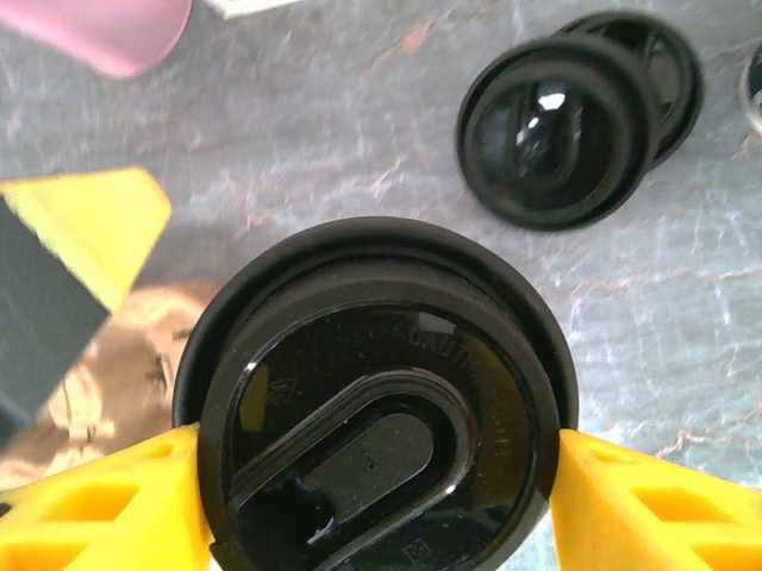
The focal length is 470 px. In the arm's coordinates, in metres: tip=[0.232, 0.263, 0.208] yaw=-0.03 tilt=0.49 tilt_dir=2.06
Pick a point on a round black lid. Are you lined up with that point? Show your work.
Round black lid: at (381, 405)
Spot straight below the gripper: (387, 456)
Gap right in the picture: about 0.001 m
Gap up in the picture: about 0.012 m
Picture right, in the arm's axes = (cos(yaw), sin(yaw)) = (cos(-0.03), sin(-0.03)) = (1.000, -0.030)
Picture up, in the arm's axes = (-sin(yaw), cos(yaw)) = (0.030, 1.000)
Move = gap right * picture right + gap up * picture up = 0.001 * (1.000, -0.030) + 0.012 * (0.030, 1.000) = (0.001, 0.012) m
Goal = tip + move = (0.232, 0.263) + (0.001, 0.012) = (0.233, 0.275) m
Distance to move = sqrt(0.001^2 + 0.012^2) = 0.012 m
Lined up (within 0.02 m)? 0.012 < 0.02, so yes
